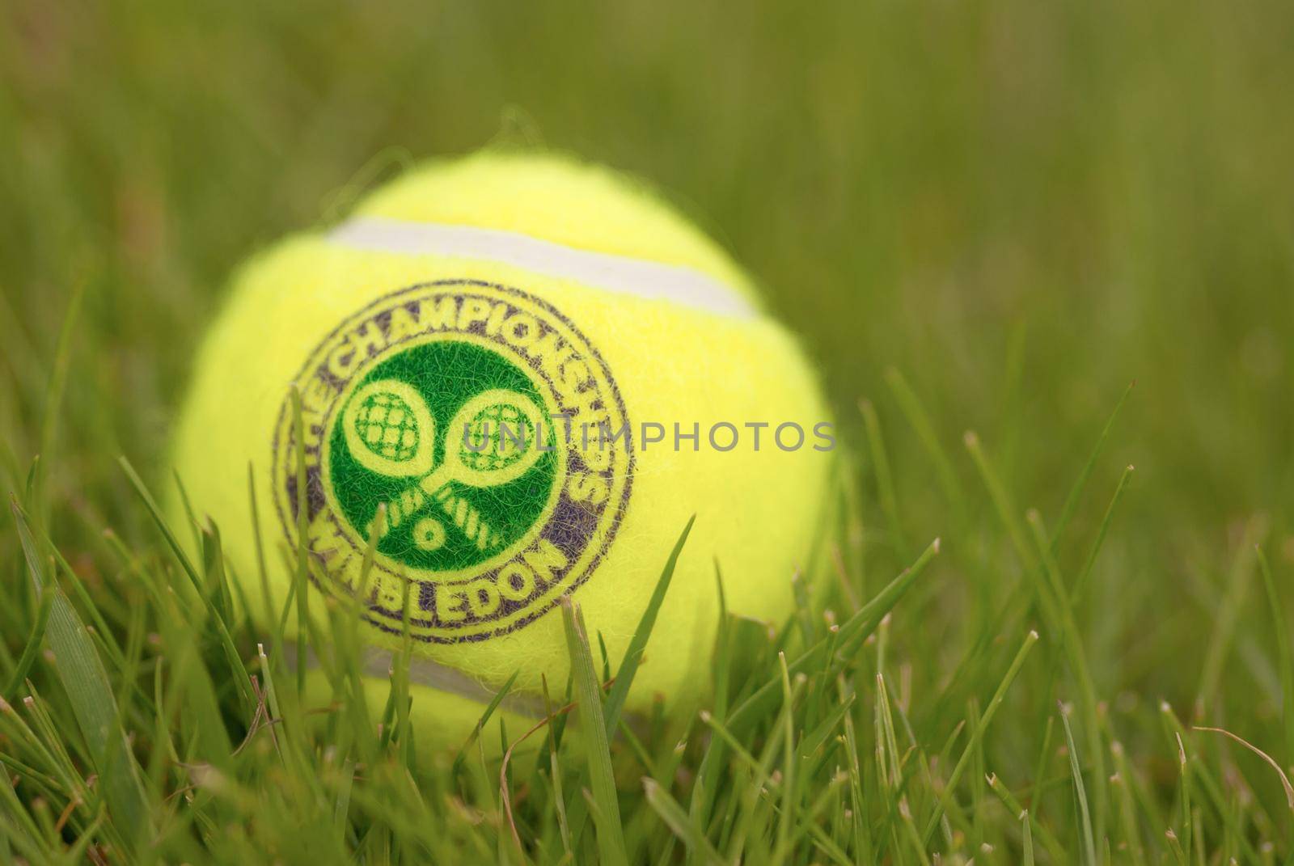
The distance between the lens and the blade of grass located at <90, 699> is 14.2 cm.
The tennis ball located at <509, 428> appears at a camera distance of 14.7 cm.
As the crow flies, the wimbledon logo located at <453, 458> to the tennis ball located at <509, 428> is 0.6 cm.
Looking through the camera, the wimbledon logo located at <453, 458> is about 14.7 cm away.
